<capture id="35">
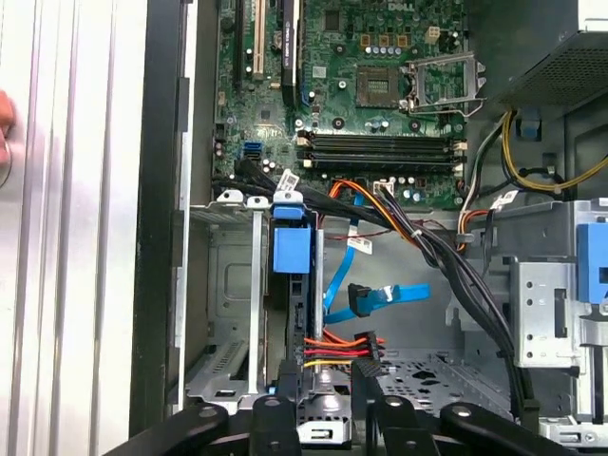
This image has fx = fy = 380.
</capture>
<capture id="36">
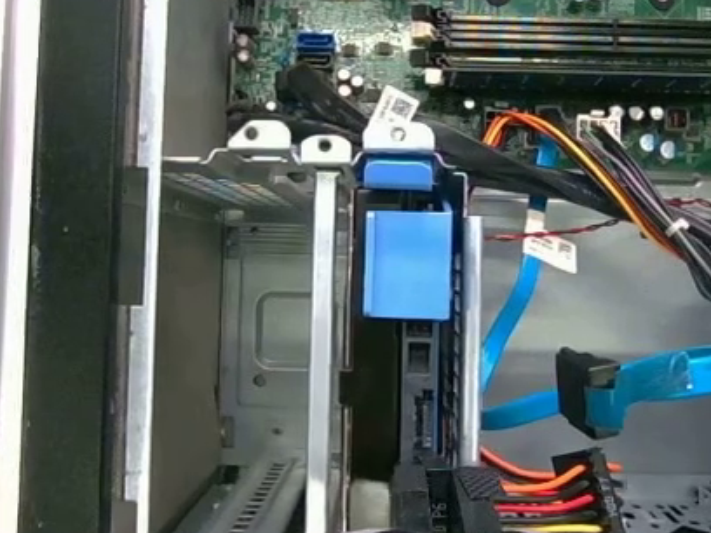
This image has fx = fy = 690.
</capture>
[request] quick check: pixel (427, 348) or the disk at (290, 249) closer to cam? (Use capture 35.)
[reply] The disk at (290, 249)
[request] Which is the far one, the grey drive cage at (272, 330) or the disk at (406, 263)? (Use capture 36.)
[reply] The grey drive cage
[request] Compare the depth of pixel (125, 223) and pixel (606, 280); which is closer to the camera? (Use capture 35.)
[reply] Pixel (606, 280)
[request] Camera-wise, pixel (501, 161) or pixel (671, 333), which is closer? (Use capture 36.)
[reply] Pixel (501, 161)
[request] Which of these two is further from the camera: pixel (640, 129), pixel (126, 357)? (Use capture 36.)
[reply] Pixel (640, 129)
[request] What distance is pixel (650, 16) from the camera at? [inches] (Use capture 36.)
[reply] Roughly 11.9 in
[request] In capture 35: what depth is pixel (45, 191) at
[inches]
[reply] Roughly 15.0 in
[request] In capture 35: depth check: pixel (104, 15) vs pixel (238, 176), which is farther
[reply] Pixel (104, 15)
